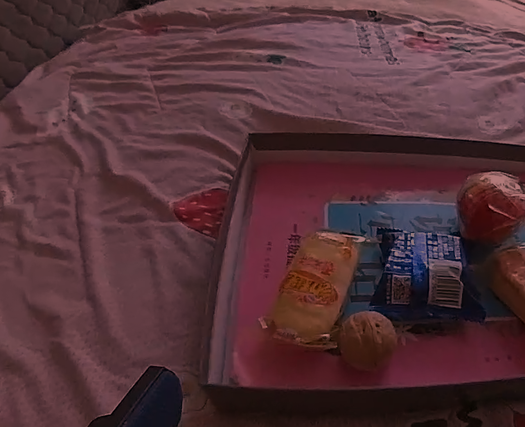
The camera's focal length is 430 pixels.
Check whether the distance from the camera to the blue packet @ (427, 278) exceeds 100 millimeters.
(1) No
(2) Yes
2
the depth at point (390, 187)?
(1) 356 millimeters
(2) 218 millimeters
1
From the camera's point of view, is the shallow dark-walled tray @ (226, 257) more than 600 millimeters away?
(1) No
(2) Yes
1
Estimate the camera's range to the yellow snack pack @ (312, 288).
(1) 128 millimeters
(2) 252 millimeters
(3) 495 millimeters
2
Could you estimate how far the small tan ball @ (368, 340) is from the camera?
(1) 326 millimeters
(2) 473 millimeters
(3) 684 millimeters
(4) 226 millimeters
4
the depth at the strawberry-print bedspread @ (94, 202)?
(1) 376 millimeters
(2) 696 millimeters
1
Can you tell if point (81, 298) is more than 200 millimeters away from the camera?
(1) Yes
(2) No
1
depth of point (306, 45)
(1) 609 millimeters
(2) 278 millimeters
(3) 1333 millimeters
1
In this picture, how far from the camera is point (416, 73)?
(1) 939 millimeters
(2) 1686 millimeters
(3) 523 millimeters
3
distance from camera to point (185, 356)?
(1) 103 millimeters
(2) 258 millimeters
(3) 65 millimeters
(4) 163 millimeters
2
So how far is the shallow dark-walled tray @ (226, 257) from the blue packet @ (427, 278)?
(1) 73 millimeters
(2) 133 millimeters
2
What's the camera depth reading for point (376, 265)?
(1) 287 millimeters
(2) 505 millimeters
1
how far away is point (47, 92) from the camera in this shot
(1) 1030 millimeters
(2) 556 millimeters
2
